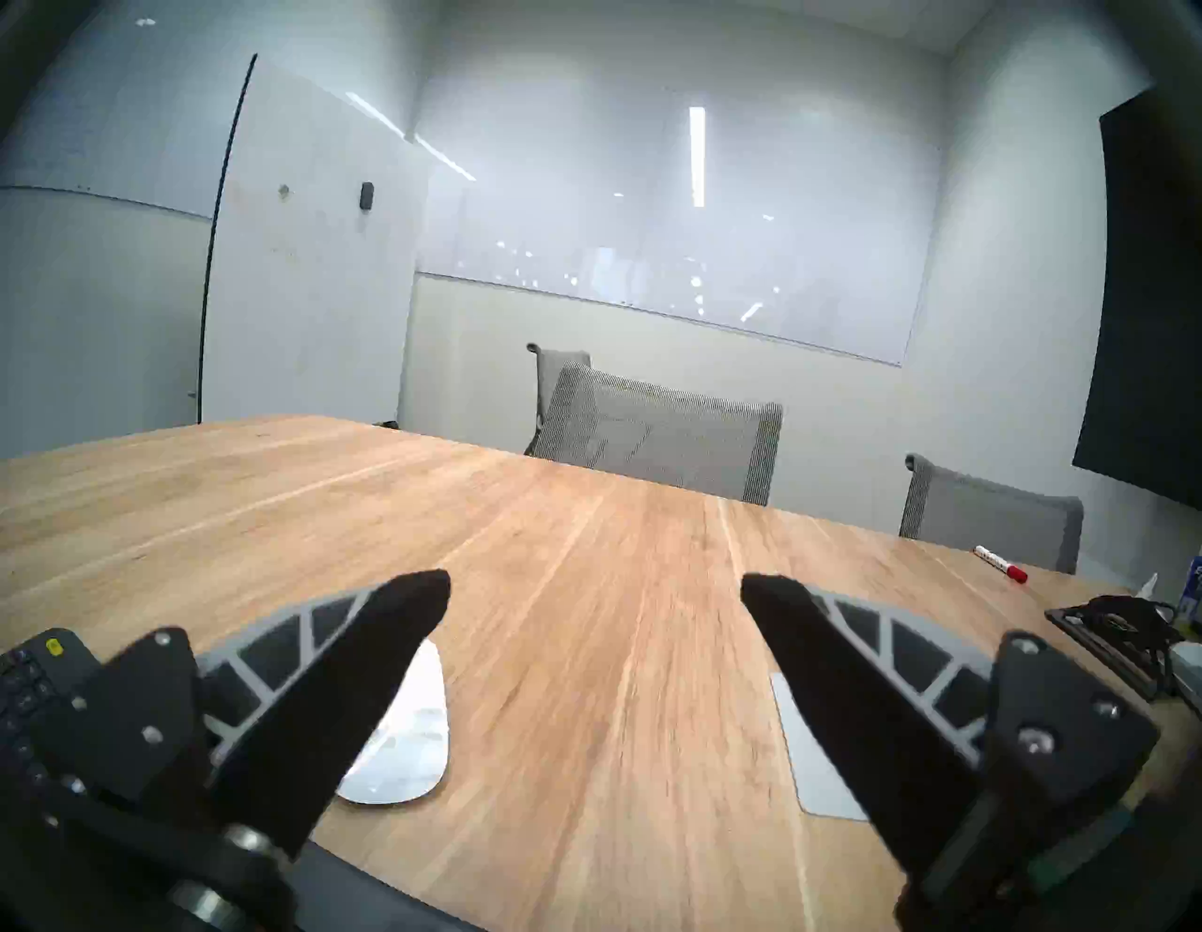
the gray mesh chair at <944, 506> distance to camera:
0.80 meters
